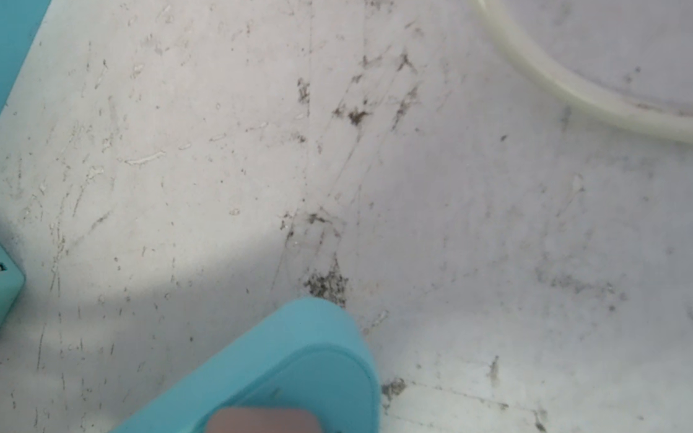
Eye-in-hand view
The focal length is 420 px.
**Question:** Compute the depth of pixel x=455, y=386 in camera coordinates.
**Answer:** 14.5 cm

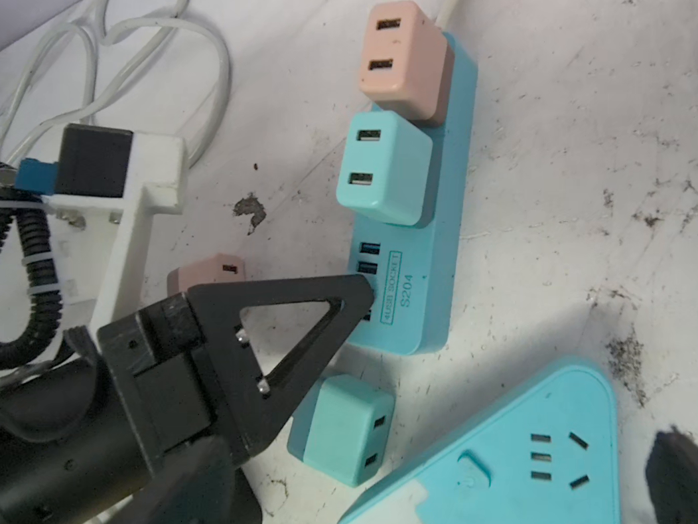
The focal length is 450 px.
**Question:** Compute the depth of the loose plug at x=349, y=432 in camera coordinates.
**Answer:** 24.0 cm

